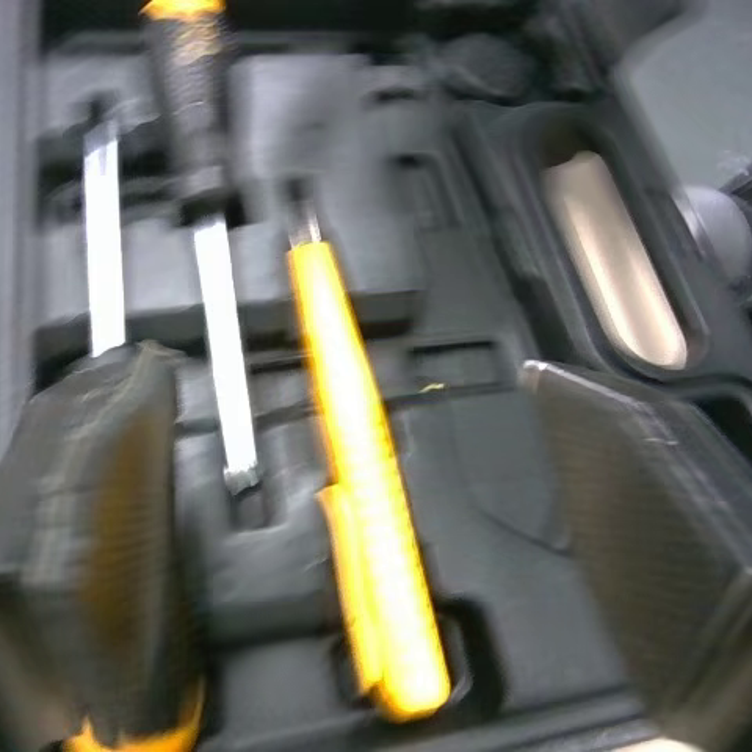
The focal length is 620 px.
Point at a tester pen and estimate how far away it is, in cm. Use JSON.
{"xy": [362, 535], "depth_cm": 12.1}
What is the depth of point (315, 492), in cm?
12.7
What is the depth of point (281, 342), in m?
0.15
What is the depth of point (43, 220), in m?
0.15
